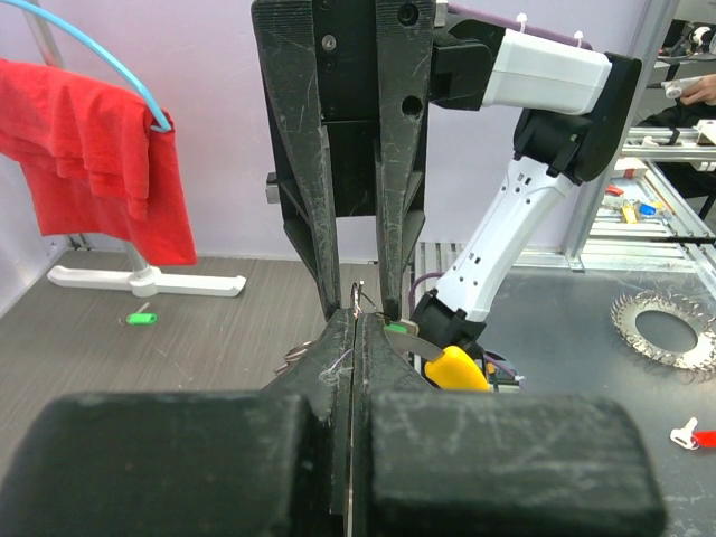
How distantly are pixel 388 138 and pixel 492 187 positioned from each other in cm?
66.1

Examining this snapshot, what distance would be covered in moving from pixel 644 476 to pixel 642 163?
4.138 feet

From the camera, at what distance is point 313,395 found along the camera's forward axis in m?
0.08

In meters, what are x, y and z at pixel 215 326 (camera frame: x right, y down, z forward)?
(-0.235, 0.092, 0.720)

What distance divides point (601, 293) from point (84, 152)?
806 millimetres

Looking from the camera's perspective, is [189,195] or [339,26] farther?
[189,195]

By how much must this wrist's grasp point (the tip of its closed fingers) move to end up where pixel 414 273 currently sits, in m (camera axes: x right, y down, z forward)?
(0.106, -0.011, 0.659)

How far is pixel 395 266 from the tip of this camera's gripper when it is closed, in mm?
27

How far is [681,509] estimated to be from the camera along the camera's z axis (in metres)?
0.49

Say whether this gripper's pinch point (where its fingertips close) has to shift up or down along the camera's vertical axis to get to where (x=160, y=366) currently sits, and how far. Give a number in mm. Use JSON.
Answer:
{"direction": "down", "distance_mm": 129}

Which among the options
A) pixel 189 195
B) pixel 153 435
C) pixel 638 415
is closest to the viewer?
pixel 153 435

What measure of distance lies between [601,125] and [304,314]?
0.50 meters

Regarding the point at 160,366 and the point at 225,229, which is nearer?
the point at 160,366

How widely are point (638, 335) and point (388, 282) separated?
26.56 inches

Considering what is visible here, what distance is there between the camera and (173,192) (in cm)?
58.3

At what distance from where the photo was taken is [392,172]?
0.549ft

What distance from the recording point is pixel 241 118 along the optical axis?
725 millimetres

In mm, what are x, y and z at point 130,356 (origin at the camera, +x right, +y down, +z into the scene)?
(-355, 134, 678)

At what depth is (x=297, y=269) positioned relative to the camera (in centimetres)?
82.4

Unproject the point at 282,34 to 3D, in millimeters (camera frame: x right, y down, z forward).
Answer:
(-28, -87, 160)

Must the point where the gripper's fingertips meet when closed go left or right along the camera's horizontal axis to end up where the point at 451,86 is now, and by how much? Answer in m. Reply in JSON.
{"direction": "right", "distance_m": 0.062}

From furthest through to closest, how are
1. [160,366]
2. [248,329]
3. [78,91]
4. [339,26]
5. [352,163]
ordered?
[248,329] > [160,366] > [78,91] > [352,163] > [339,26]

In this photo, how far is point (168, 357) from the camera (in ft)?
2.21

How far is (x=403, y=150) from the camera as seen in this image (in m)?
0.17

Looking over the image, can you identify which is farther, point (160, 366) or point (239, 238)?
point (239, 238)

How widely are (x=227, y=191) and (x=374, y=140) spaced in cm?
67.9

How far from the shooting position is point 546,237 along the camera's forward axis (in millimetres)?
829
